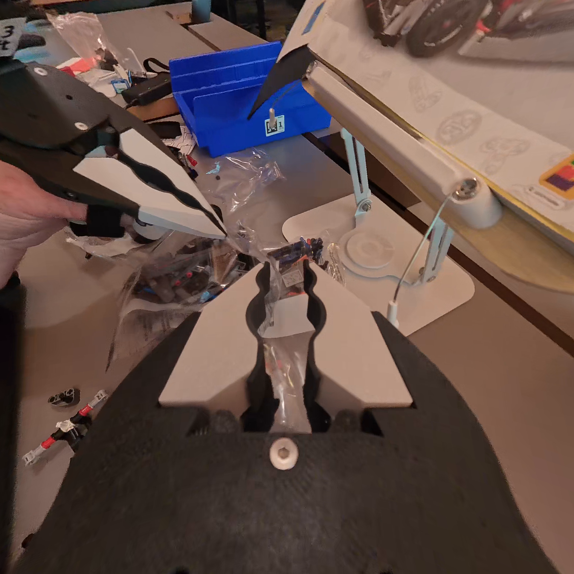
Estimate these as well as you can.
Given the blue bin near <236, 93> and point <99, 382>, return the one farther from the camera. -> When the blue bin near <236, 93> and point <99, 382> are compared by camera distance, the farther is the blue bin near <236, 93>.
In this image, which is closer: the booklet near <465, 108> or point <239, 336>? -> Of point <239, 336> and the booklet near <465, 108>, the one nearer the lens is point <239, 336>.
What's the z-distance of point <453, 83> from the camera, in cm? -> The estimated depth of point <453, 83> from the camera is 13.5 centimeters.
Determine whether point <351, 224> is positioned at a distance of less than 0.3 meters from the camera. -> no
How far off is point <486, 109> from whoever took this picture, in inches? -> In camera coordinates, point <486, 109> has a depth of 4.9 inches.
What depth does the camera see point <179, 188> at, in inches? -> The z-distance from the camera to point <179, 188> is 7.4 inches.
